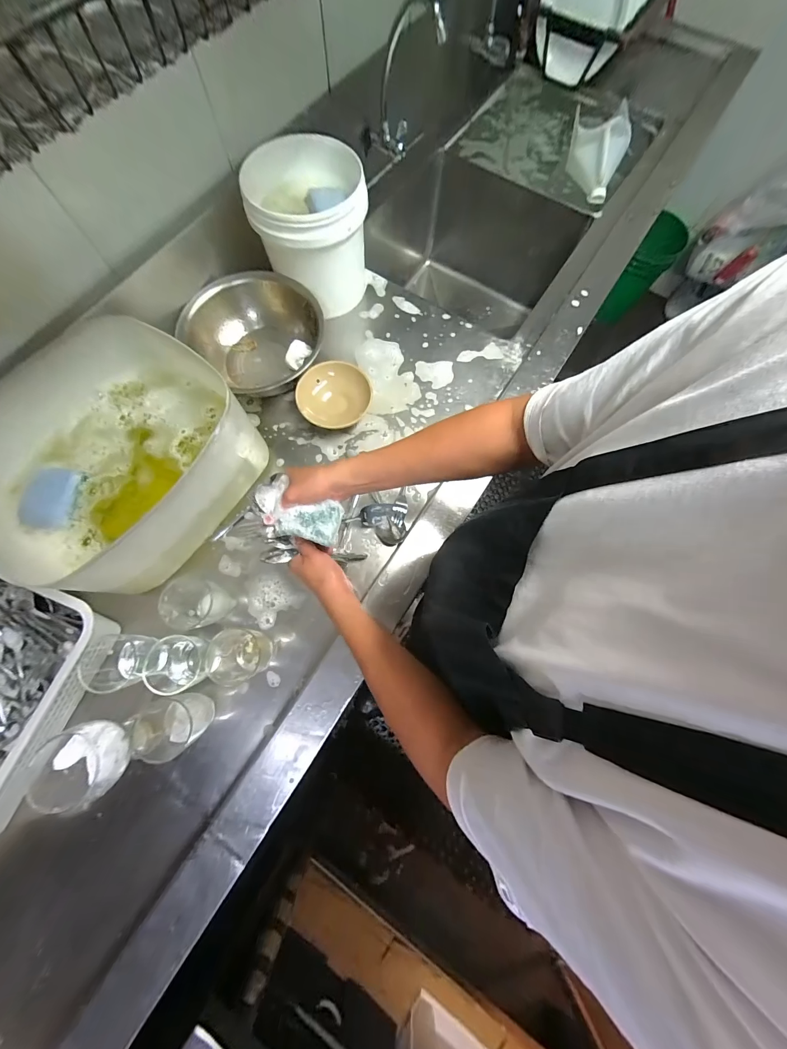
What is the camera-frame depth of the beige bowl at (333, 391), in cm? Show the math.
Edges: (294, 395), (372, 395)
Real size across the view ≈ 15.1 cm
Size in pixels = 372 - 294 = 78 px
Focal length ≈ 330 px
Distance = focal length * real size / size in pixels = 330 * 15.1 / 78 = 63.9 cm
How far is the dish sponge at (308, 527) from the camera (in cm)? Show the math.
Edges: (273, 524), (342, 524)
Real size across the view ≈ 10.3 cm
Size in pixels = 342 - 273 = 69 px
Distance = focal length * real size / size in pixels = 330 * 10.3 / 69 = 49.3 cm
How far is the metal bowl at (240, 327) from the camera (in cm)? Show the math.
Edges: (203, 287), (300, 377)
Real size across the view ≈ 26.5 cm
Size in pixels = sqrt((300 - 203)^2 + (377 - 287)^2) = 132 px
Distance = focal length * real size / size in pixels = 330 * 26.5 / 132 = 66.2 cm
